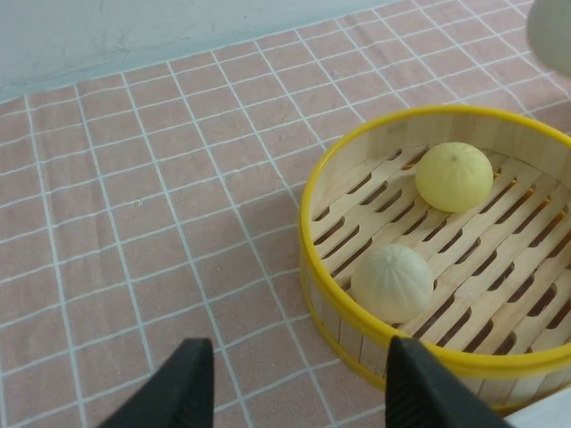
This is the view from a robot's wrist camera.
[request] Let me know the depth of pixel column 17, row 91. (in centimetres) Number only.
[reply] 58.6
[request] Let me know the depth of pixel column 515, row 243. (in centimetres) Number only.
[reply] 42.4
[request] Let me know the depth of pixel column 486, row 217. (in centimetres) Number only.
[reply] 44.1
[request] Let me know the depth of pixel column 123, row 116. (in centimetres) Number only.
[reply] 56.7
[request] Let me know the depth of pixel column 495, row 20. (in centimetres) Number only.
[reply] 66.9
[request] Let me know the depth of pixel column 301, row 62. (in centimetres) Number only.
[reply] 62.0
